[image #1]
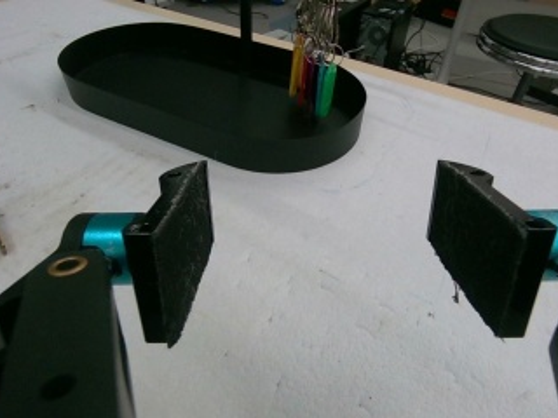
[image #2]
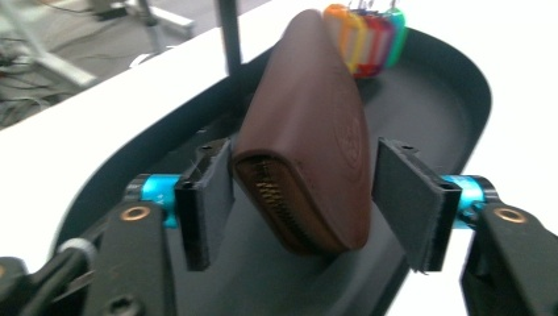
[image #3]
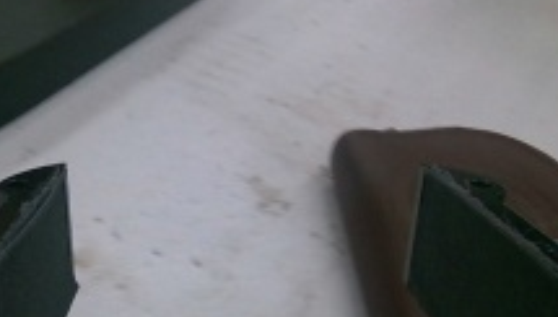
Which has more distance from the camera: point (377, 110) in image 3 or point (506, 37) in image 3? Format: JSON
{"estimate": "point (506, 37) in image 3"}
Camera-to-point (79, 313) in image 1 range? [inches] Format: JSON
{"estimate_in": 2.3}
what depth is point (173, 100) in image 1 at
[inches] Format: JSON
{"estimate_in": 14.0}
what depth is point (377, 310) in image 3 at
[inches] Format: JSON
{"estimate_in": 6.9}
